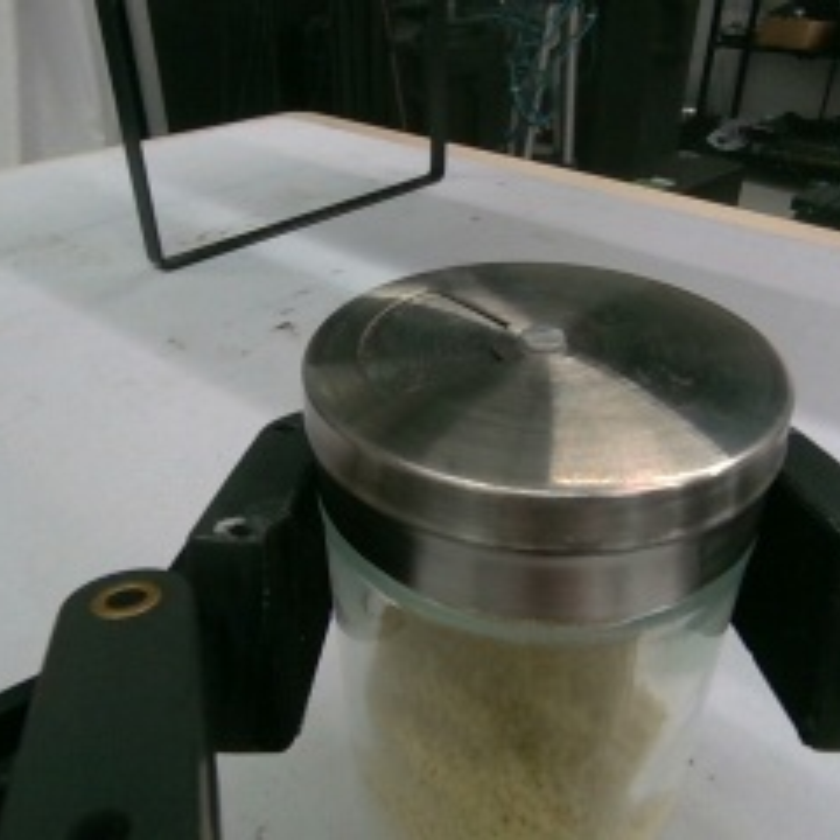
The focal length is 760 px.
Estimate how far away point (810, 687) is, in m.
0.08
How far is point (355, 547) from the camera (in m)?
0.07
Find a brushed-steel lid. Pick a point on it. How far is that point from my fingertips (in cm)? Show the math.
Where the fingertips would meet: pixel (511, 462), depth ≈ 11.2 cm
Brushed-steel lid: pixel (551, 404), depth ≈ 7.5 cm
Ahead = object depth - fingertip depth = 7.5 - 11.2 = -3.7 cm
Right of the fingertips ≈ 0.1 cm
Down from the fingertips ≈ -0.8 cm
Total distance = sqrt(ahead^2 + right^2 + down^2) = sqrt((-3.7)^2 + 0.1^2 + (-0.8)^2) = 3.8 cm
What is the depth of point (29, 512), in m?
0.21
